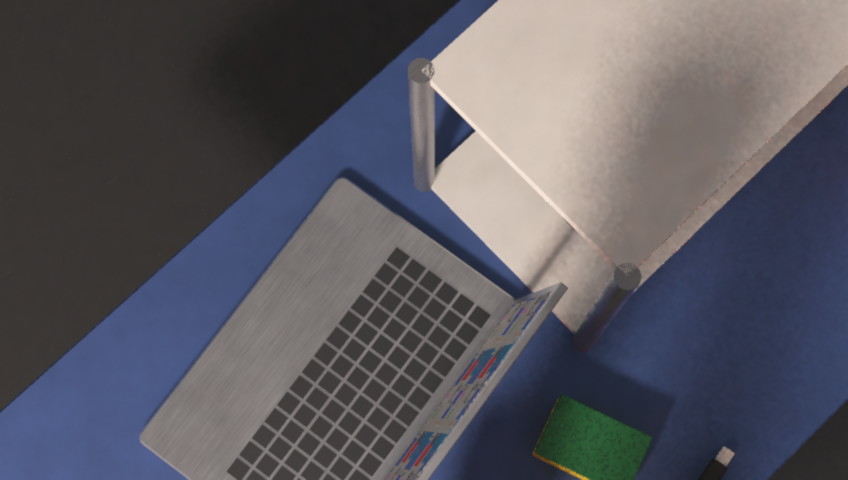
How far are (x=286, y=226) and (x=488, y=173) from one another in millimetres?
201

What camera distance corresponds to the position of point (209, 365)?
1372 mm

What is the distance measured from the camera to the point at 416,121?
119.4 centimetres

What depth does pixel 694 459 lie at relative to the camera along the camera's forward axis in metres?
1.362

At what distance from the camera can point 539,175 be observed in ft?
3.537

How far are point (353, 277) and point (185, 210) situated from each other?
736mm

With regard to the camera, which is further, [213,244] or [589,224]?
[213,244]

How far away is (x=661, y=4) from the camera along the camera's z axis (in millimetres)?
1106

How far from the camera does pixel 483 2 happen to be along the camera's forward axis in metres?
1.460

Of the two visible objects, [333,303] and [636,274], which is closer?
[636,274]

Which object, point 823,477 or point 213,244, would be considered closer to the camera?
point 213,244

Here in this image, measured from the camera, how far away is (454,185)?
55.37 inches

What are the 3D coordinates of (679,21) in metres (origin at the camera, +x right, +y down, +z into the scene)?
(0.192, -0.165, 1.103)

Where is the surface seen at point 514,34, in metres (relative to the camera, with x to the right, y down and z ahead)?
(0.068, -0.155, 1.101)

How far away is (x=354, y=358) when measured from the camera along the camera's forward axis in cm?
137.2

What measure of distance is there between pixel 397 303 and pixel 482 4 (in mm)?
316

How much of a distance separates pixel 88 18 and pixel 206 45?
0.585 feet
